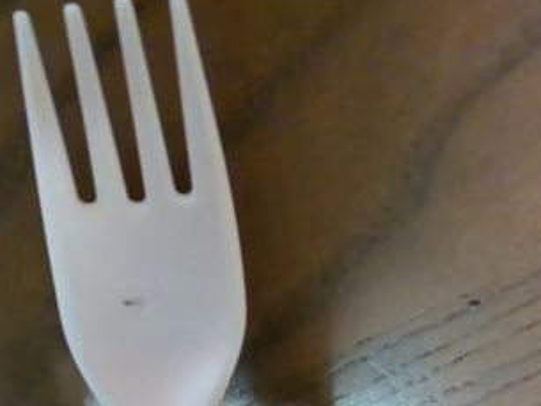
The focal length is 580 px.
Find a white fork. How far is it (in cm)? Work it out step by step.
Location: (148, 270)
Endpoints: (61, 317), (243, 288)
Span in pixels = sqrt((243 - 61)**2 + (317 - 288)**2) = 184 px
Physical span ~ 2.5 cm
Distance = focal length * physical span / span in pixels = 580 * 2.5 / 184 = 7.9 cm
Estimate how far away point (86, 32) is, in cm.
6.9
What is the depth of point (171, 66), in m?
0.07
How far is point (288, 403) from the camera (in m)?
0.09
